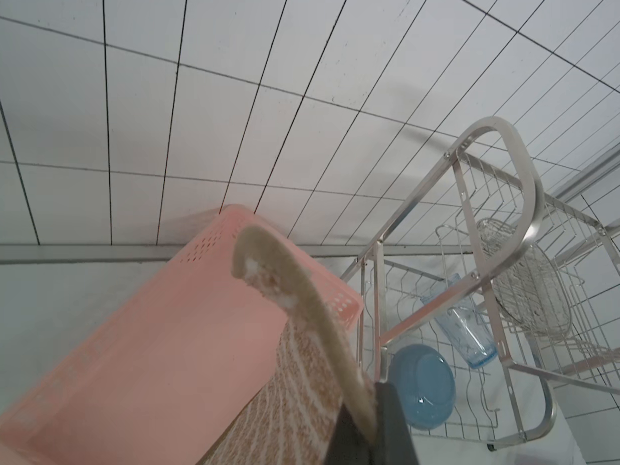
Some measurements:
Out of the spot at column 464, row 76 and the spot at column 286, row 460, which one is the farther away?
The spot at column 464, row 76
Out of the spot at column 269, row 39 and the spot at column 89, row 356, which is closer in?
The spot at column 269, row 39
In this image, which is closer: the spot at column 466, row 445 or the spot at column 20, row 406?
The spot at column 20, row 406
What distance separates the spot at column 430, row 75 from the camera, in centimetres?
Roughly 39.7 centimetres
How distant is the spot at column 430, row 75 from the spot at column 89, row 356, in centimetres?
Roughly 51.0 centimetres
